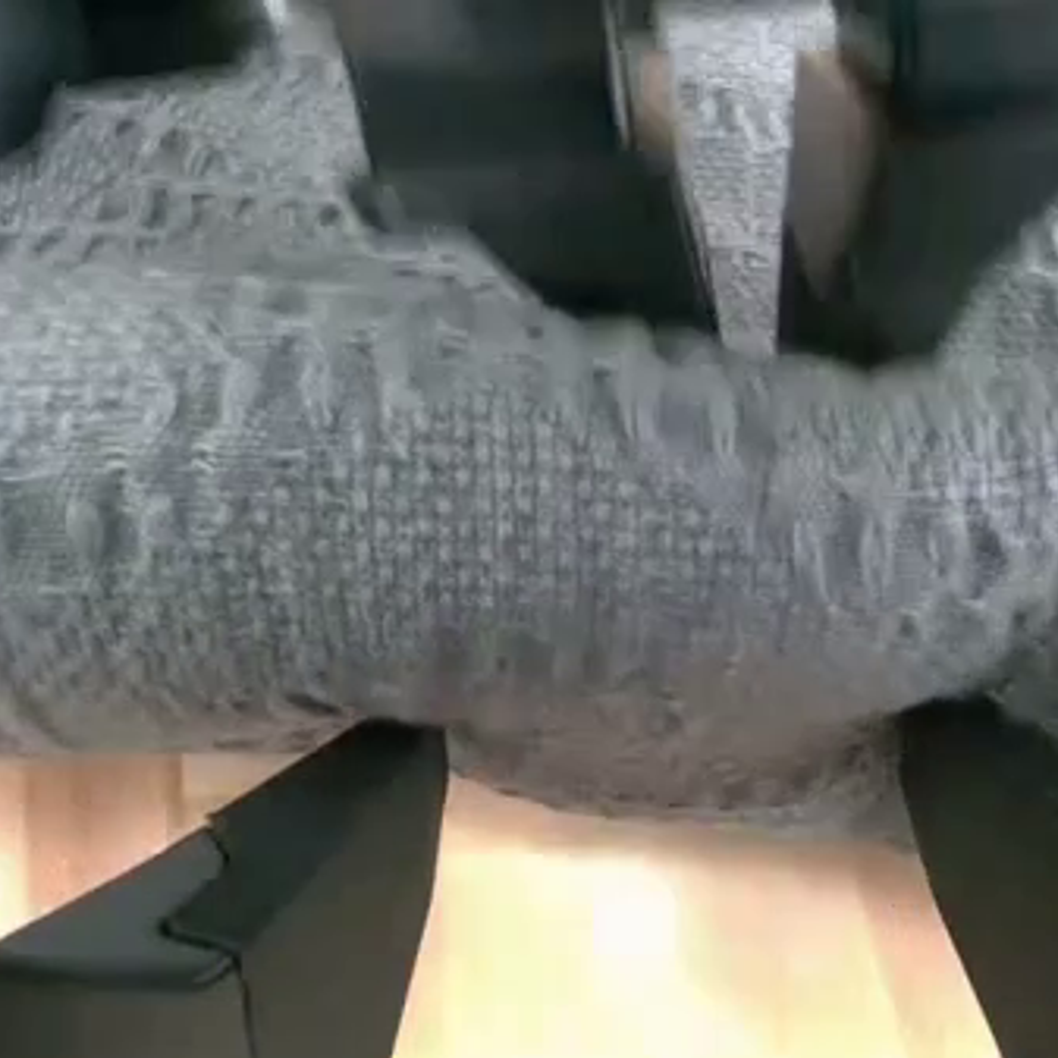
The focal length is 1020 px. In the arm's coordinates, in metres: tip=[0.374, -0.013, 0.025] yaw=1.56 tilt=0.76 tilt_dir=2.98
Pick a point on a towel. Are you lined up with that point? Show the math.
Towel: pixel (535, 535)
Spot straight below the gripper: (695, 743)
Error right in the picture ≈ -0.020 m
Error up in the picture ≈ 0.010 m
Picture right, in the arm's axes = (cos(yaw), sin(yaw)) = (cos(1.56), sin(1.56)) = (0.011, 1.000)
Picture up, in the arm's axes = (-sin(yaw), cos(yaw)) = (-1.000, 0.011)
Move = error right × picture right + error up × picture up = -0.020 × (0.011, 1.000) + 0.010 × (-1.000, 0.011) = (-0.010, -0.020) m
Target = tip + move = (0.374, -0.013) + (-0.010, -0.020) = (0.364, -0.033) m
Length of the move = √((-0.010)² + (-0.020)²) = 0.022 m
Lined up (within 0.02 m)? 0.022 ≥ 0.02, so no
